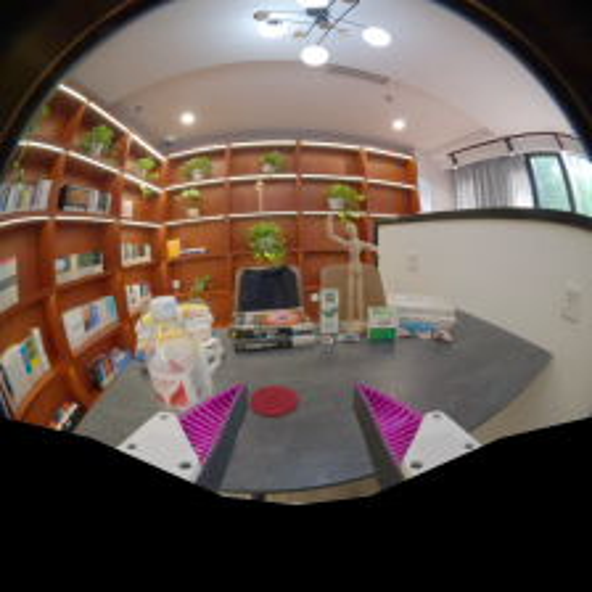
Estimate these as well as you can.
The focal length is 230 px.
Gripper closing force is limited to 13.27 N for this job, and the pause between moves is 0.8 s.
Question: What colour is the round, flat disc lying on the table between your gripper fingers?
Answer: Dark red

Question: Relative to the camera, is the spot at (175, 347) farther off than the point at (347, 138)? (yes/no)
Answer: No.

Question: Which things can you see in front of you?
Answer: A clear plastic bottle, a white mug, a round flat disc, stacked books, small boxes, a wooden figure, chairs, and shelves with books and plants.

Question: Which is nearer in depth, the point at (146, 154) or the point at (432, 181)?
Answer: point at (146, 154)

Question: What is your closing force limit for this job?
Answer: 13.27 N

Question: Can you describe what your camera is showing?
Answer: A wide fisheye view shows a gripper over a dark table holding a bottle, books and boxes, in a room lined with wooden shelves of books and green plants.

Question: Estimate how far from the lens the grey table at (397, 384) is. Measure in centimetres.
Answer: 40

